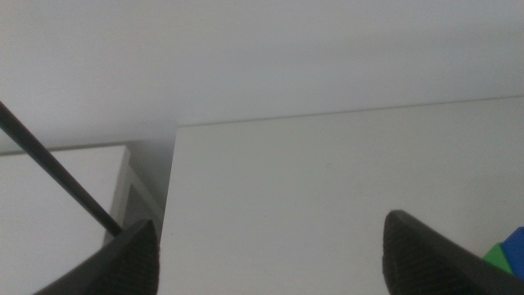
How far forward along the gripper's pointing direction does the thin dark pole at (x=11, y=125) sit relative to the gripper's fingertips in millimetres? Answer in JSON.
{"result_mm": 264}
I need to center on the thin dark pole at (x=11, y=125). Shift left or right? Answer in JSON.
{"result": "left"}
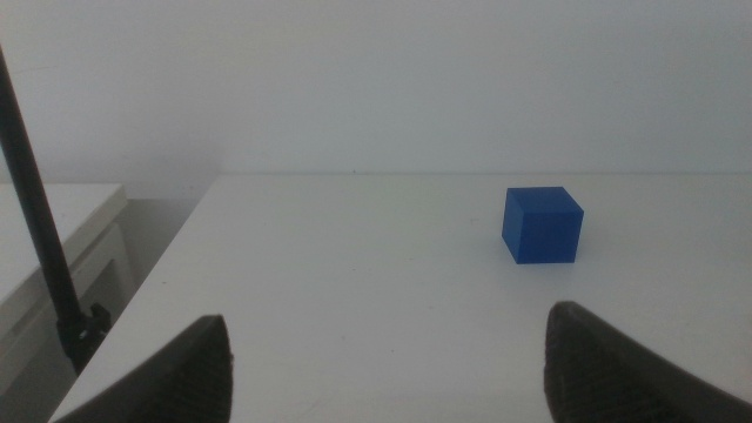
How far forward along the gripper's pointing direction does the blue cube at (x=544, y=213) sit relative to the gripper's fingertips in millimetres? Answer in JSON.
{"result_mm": 310}
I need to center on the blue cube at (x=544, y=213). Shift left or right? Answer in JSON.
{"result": "right"}
